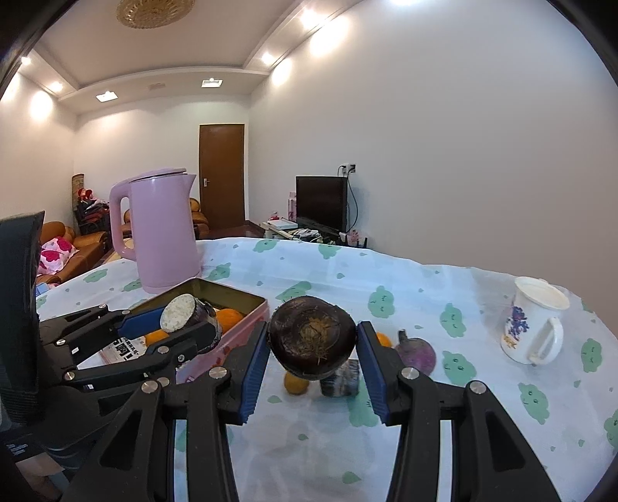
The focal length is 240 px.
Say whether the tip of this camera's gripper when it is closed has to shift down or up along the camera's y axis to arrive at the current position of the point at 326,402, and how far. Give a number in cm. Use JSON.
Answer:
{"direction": "down", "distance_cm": 9.2}

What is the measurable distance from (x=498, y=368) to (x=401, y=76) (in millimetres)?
1749

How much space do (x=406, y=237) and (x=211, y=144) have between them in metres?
3.886

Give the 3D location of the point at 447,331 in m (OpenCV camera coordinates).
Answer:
(0.197, 0.096, 0.297)

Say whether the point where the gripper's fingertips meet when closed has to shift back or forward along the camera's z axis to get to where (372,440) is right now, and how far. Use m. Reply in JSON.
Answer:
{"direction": "forward", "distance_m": 0.026}

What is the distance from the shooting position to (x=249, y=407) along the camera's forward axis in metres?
0.072

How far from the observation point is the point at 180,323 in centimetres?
14.1

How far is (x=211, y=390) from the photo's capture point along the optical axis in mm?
66

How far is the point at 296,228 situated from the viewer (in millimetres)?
2319

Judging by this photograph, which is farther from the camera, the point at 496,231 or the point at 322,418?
the point at 496,231

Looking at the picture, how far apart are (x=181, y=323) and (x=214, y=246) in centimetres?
40.3

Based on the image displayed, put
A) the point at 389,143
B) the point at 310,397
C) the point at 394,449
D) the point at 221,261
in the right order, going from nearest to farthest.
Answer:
the point at 394,449 < the point at 310,397 < the point at 221,261 < the point at 389,143

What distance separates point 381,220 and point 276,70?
117.13 inches

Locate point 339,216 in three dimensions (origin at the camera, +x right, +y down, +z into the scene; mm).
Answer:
(218, -394, 1842)

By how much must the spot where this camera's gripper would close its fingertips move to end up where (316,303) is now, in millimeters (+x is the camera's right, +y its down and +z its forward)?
(1, -18, -9)

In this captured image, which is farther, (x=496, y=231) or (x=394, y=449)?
(x=496, y=231)

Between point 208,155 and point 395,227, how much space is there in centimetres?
372.5

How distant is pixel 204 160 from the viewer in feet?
12.091

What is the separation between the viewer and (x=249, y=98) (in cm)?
365.9

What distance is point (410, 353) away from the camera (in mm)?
206

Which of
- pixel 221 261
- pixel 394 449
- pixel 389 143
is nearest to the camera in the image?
pixel 394 449

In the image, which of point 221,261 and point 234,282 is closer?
point 234,282

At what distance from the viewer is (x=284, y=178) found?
9.302 feet

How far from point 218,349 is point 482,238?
129.9 cm

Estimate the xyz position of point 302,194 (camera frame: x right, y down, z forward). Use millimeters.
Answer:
(-93, -701, 2246)

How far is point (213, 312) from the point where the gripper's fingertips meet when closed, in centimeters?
8.6

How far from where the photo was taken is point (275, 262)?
453 mm
